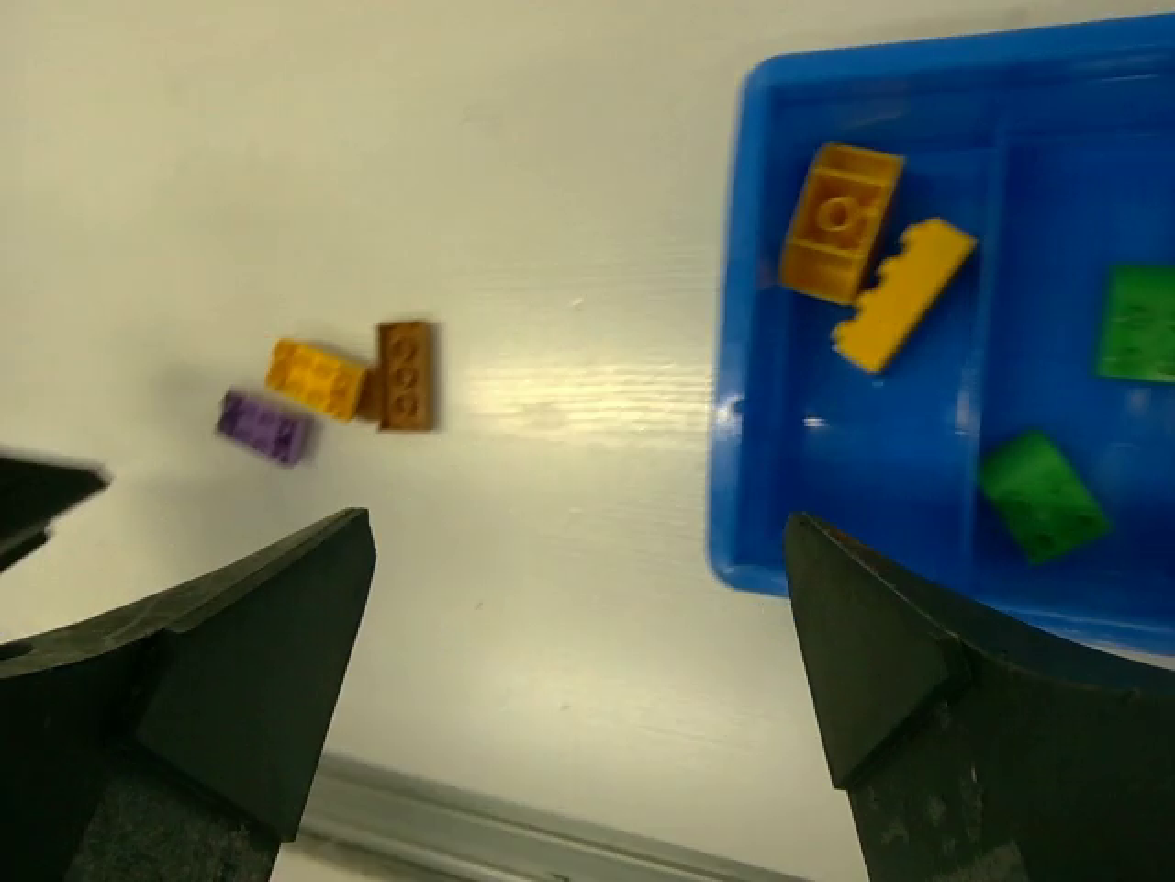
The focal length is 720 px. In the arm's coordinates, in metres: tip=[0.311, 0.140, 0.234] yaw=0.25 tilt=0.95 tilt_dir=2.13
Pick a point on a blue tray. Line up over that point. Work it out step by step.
Blue tray: at (1034, 136)
Spot straight below the gripper: (728, 493)
Error right in the picture ≈ 0.111 m
Error up in the picture ≈ 0.144 m
Picture right, in the arm's axes = (cos(yaw), sin(yaw)) = (cos(0.25), sin(0.25)) = (0.969, 0.247)
Picture up, in the arm's axes = (-sin(yaw), cos(yaw)) = (-0.247, 0.969)
Move = error right × picture right + error up × picture up = 0.111 × (0.969, 0.247) + 0.144 × (-0.247, 0.969) = (0.072, 0.167) m
New position = tip + move = (0.311, 0.140) + (0.072, 0.167) = (0.383, 0.307) m
Distance to move = √(0.072² + 0.167²) = 0.182 m
Lined up before the move (within 0.02 m)? 0.182 ≥ 0.02, so no
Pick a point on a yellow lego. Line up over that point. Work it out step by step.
Yellow lego: at (850, 182)
Spot straight below the gripper: (728, 493)
Error right in the picture ≈ 0.042 m
Error up in the picture ≈ 0.124 m
Picture right, in the arm's axes = (cos(yaw), sin(yaw)) = (cos(0.25), sin(0.25)) = (0.969, 0.247)
Picture up, in the arm's axes = (-sin(yaw), cos(yaw)) = (-0.247, 0.969)
Move = error right × picture right + error up × picture up = 0.042 × (0.969, 0.247) + 0.124 × (-0.247, 0.969) = (0.010, 0.131) m
New position = tip + move = (0.311, 0.140) + (0.010, 0.131) = (0.321, 0.271) m
Distance to move = √(0.010² + 0.131²) = 0.131 m
Lined up before the move (within 0.02 m)? 0.131 ≥ 0.02, so no
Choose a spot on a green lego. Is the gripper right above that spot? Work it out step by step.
Green lego: at (1030, 482)
Spot straight below the gripper: (728, 493)
Error right in the picture ≈ 0.108 m
Error up in the picture ≈ 0.004 m
Picture right, in the arm's axes = (cos(yaw), sin(yaw)) = (cos(0.25), sin(0.25)) = (0.969, 0.247)
Picture up, in the arm's axes = (-sin(yaw), cos(yaw)) = (-0.247, 0.969)
Move = error right × picture right + error up × picture up = 0.108 × (0.969, 0.247) + 0.004 × (-0.247, 0.969) = (0.104, 0.031) m
New position = tip + move = (0.311, 0.140) + (0.104, 0.031) = (0.415, 0.171) m
Distance to move = √(0.104² + 0.031²) = 0.109 m
Lined up (within 0.02 m)? 0.109 ≥ 0.02, so no
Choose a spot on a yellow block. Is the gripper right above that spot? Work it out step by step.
Yellow block: at (316, 377)
Spot straight below the gripper: (728, 493)
Error right in the picture ≈ -0.250 m
Error up in the picture ≈ 0.057 m
Picture right, in the arm's axes = (cos(yaw), sin(yaw)) = (cos(0.25), sin(0.25)) = (0.969, 0.247)
Picture up, in the arm's axes = (-sin(yaw), cos(yaw)) = (-0.247, 0.969)
Move = error right × picture right + error up × picture up = -0.250 × (0.969, 0.247) + 0.057 × (-0.247, 0.969) = (-0.256, -0.007) m
New position = tip + move = (0.311, 0.140) + (-0.256, -0.007) = (0.055, 0.133) m
Distance to move = √((-0.256)² + (-0.007)²) = 0.256 m
Lined up (within 0.02 m)? 0.256 ≥ 0.02, so no
